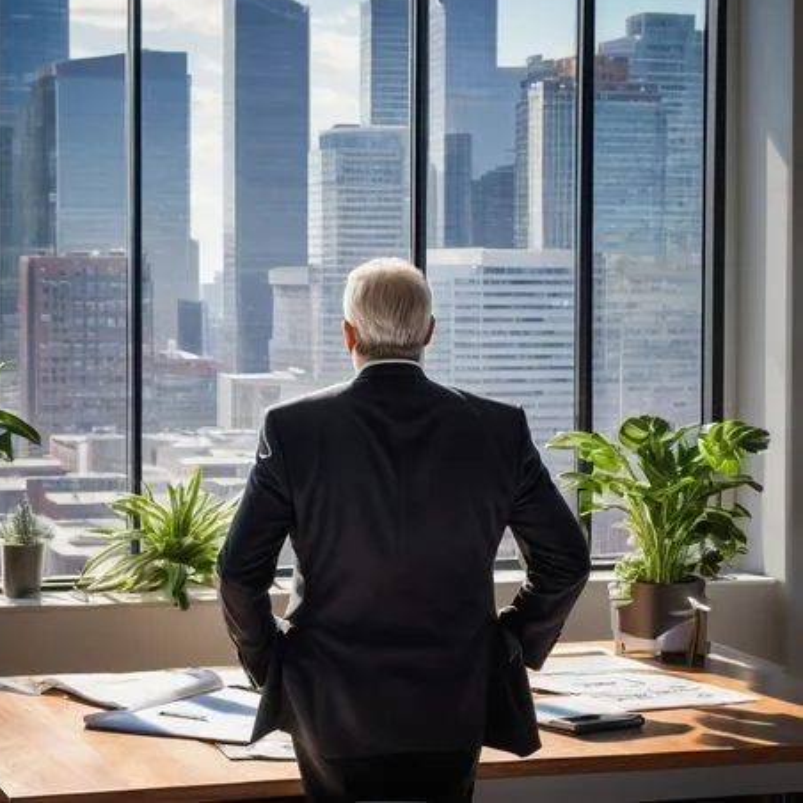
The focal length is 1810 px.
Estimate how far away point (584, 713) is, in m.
3.742
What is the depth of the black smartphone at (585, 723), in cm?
358.6
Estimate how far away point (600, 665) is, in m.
4.309
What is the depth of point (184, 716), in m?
3.609
